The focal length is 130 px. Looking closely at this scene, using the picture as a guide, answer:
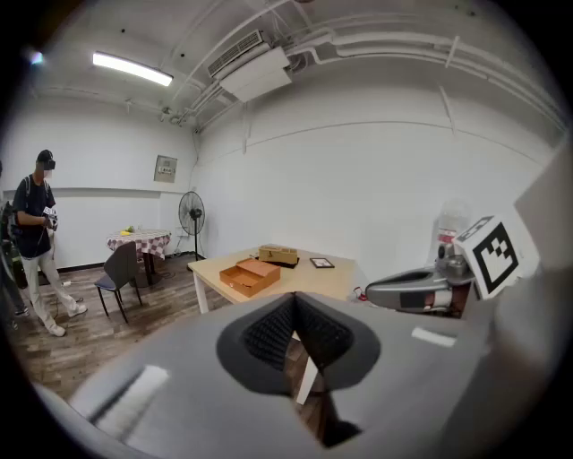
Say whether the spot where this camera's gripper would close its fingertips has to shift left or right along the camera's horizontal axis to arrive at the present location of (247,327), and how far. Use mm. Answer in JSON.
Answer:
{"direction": "left", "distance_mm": 28}

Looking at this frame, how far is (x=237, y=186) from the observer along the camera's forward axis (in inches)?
75.64

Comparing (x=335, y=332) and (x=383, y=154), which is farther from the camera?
(x=383, y=154)

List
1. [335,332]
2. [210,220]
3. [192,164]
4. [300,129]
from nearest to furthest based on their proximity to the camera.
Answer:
1. [335,332]
2. [300,129]
3. [210,220]
4. [192,164]

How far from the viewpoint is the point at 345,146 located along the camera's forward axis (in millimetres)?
1144

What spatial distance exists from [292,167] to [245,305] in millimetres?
1559

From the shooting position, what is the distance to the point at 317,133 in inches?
49.97

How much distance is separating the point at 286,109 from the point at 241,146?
87.2 centimetres

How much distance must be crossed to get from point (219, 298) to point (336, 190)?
1.877 meters

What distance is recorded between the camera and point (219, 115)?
2046mm

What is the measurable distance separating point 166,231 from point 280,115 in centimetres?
235.1

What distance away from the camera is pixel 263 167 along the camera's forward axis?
5.433ft

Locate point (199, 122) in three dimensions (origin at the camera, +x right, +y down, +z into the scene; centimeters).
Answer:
(-199.3, -236.1, 221.0)

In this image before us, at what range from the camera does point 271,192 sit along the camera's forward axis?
5.280 ft

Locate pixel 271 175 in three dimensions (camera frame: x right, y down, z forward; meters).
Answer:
(-0.210, -0.656, 1.595)

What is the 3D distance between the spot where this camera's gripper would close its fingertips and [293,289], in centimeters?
62.2

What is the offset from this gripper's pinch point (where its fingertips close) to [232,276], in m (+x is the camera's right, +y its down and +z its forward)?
(-0.336, 0.228, 0.617)

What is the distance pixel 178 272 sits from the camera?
1897mm

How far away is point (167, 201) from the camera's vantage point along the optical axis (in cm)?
225.8

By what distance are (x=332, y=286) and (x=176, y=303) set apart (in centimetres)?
176.7

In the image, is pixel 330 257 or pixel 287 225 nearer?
pixel 330 257

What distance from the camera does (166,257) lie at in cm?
231.2

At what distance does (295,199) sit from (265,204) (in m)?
0.431

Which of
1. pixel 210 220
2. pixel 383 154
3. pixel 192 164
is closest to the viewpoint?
pixel 383 154

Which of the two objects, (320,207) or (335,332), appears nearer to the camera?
(335,332)

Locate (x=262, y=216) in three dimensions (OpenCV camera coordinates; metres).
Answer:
(-0.332, -0.151, 1.698)

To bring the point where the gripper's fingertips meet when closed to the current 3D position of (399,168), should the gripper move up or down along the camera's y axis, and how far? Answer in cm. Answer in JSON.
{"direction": "up", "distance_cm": 57.8}
